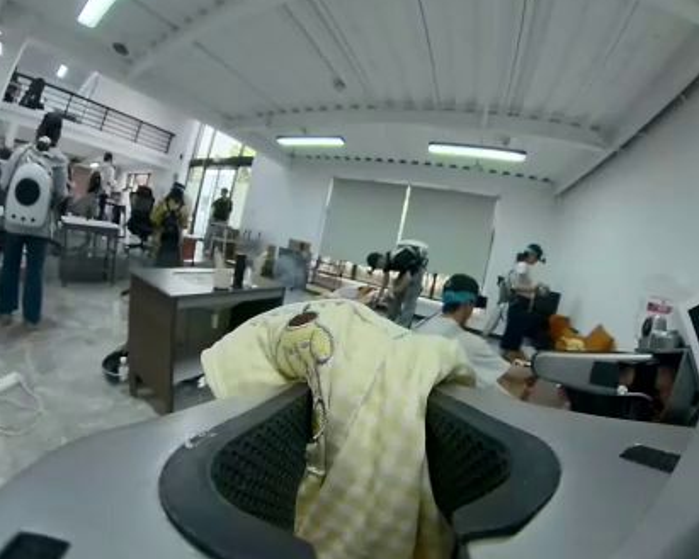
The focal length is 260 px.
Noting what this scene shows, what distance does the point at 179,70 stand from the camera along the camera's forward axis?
88.70 inches

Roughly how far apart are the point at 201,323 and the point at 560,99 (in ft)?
11.560

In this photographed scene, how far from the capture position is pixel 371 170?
15.085 ft

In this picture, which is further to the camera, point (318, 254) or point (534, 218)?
point (318, 254)

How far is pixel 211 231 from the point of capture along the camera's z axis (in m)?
4.619

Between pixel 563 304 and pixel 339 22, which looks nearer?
pixel 339 22

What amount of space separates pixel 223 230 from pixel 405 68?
411.3 cm

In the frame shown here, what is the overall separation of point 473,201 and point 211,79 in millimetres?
4441

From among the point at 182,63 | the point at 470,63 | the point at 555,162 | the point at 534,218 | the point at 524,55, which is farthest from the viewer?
the point at 534,218

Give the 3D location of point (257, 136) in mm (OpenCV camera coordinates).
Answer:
(-1641, -2511, 4044)

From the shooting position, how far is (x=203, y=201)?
15.373 ft

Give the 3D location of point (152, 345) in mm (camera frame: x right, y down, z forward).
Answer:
(-917, 323, 1033)

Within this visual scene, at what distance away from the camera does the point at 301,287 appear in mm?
5008

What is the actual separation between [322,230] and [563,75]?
14.351 feet

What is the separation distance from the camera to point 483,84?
1908 mm

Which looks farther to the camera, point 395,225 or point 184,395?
point 395,225

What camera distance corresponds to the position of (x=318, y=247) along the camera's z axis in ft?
16.245

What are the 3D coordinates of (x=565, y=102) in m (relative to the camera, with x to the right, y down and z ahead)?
(2.105, -1.682, 1.721)

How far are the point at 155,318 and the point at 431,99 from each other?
3.125m

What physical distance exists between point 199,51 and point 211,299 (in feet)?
9.189

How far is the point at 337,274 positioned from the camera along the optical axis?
16.665 ft

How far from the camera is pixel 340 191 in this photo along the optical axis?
485.1cm

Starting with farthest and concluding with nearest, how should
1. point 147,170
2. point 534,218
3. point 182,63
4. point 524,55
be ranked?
1. point 147,170
2. point 534,218
3. point 182,63
4. point 524,55
